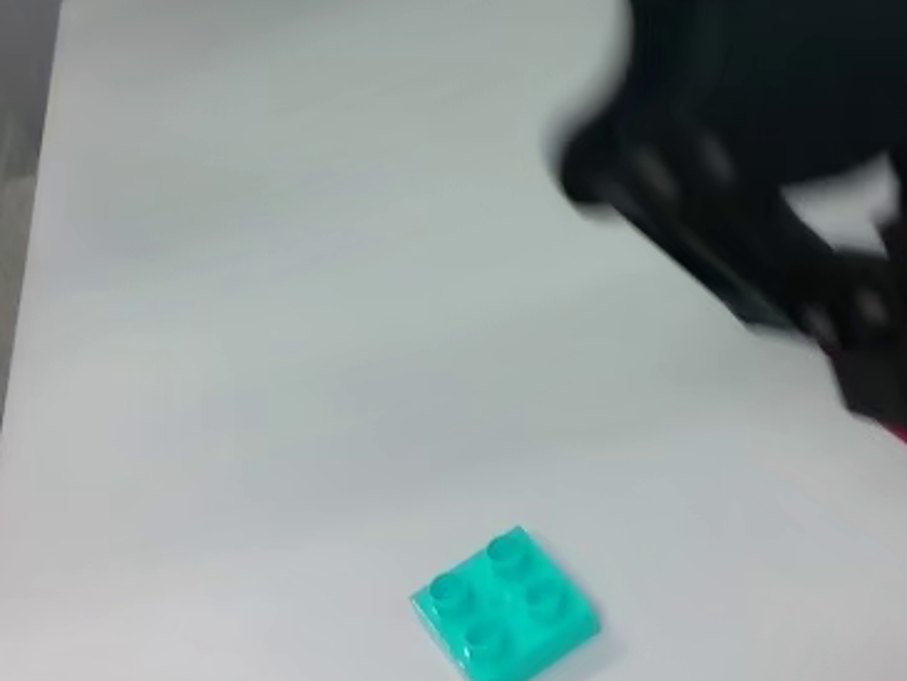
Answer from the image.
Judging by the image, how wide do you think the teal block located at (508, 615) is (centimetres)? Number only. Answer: 3.1
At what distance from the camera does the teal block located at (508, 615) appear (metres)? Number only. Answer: 0.331
